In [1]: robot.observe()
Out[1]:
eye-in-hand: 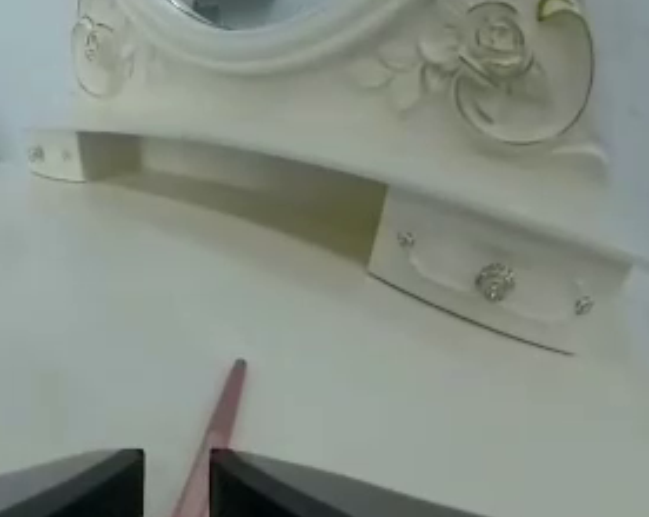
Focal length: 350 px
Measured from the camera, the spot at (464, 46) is 0.298 m away.
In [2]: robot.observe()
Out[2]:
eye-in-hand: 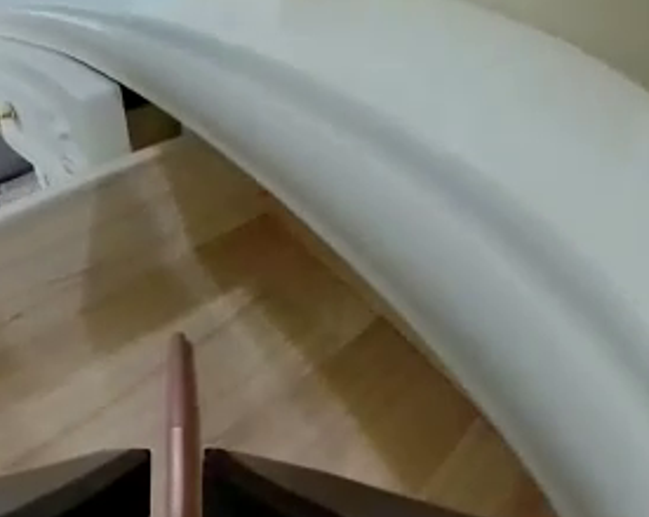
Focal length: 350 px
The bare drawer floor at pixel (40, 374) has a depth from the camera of 0.141 m.
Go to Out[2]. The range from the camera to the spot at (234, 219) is 0.234 m.
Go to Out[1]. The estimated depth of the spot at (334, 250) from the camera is 0.350 m.
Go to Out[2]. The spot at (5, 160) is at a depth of 0.587 m.
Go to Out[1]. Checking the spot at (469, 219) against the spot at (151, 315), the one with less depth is the spot at (151, 315).
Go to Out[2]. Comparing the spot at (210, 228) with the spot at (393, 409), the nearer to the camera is the spot at (393, 409).
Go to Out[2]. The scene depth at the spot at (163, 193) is 0.175 m.
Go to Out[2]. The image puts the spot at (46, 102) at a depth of 0.175 m.
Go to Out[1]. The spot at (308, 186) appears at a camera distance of 0.425 m.
